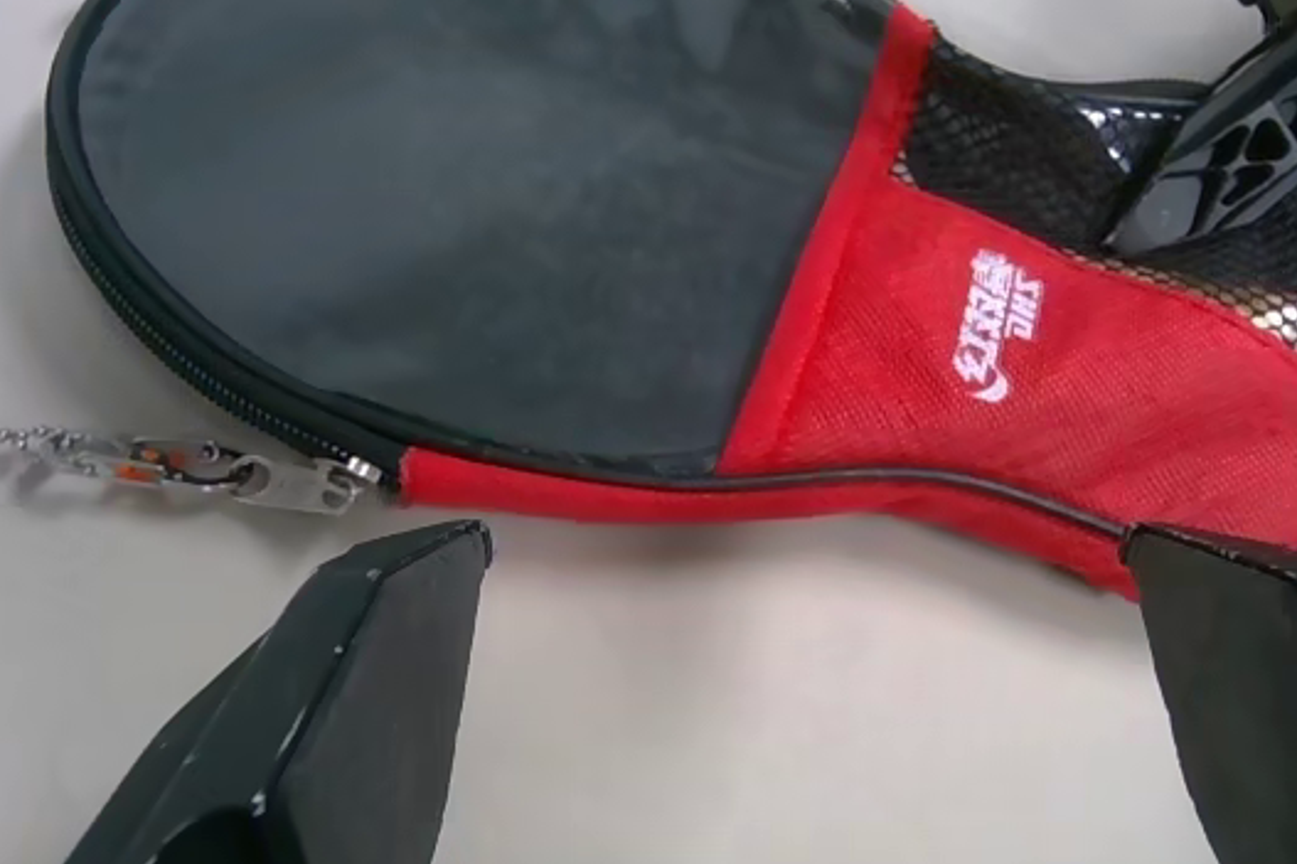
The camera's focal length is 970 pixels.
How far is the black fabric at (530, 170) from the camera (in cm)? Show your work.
Real size ≈ 13.8 cm
Edges: (108, 17), (793, 266)
Size in the image = √((793 − 108)² + (266 − 17)²) = 729 px
Distance = focal length × real size ÷ size in the image = 970 × 13.8 ÷ 729 = 18.4 cm
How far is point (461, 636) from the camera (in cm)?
9.7
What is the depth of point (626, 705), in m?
0.17
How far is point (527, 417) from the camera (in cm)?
17.0
